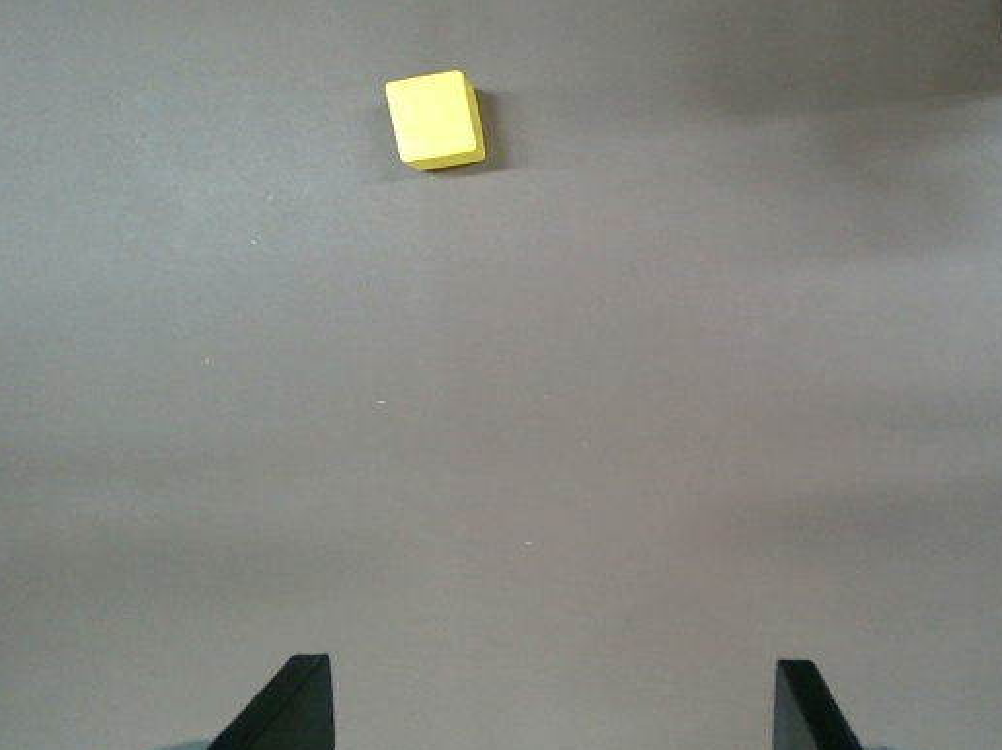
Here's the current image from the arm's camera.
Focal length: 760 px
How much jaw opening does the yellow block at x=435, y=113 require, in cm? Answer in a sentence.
To grasp the yellow block at x=435, y=113, the gripper must open about 5.4 cm.
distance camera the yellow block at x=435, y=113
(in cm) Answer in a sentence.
In camera coordinates, the yellow block at x=435, y=113 has a depth of 47.0 cm.
